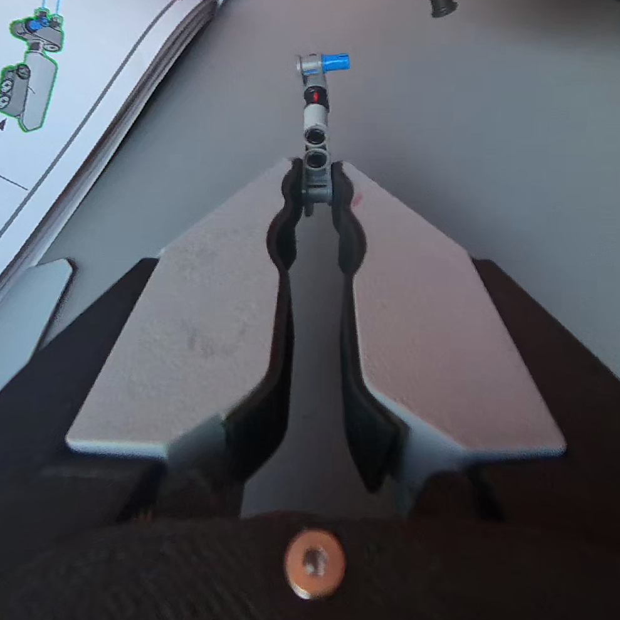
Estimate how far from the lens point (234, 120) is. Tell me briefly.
Close to 18.1 centimetres.
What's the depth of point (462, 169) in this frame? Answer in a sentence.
It's roughly 20.8 centimetres from the lens.
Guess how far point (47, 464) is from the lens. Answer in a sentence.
It's 6.8 centimetres away.
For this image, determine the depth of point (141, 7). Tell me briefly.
Estimated at 15.2 centimetres.
